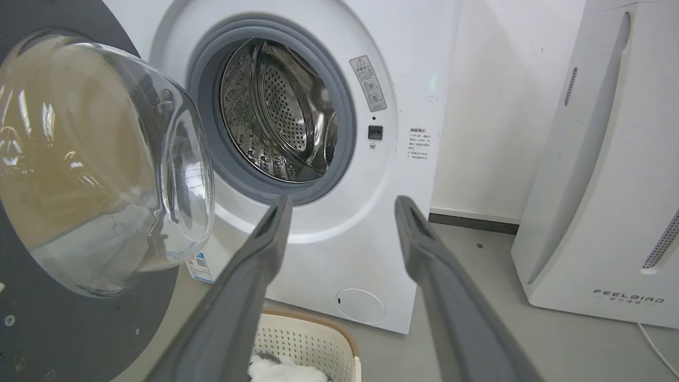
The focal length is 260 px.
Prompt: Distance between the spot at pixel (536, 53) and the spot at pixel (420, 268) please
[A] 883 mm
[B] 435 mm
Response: [A] 883 mm

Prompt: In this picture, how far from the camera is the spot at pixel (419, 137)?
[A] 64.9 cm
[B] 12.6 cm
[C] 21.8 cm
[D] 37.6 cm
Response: [D] 37.6 cm

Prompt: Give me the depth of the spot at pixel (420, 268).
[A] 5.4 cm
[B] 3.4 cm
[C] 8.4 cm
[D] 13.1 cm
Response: [C] 8.4 cm

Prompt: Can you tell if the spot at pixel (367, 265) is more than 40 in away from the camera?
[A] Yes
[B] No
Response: [B] No

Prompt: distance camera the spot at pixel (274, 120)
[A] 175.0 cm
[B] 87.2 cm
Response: [B] 87.2 cm

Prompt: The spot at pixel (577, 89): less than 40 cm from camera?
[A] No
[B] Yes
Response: [A] No

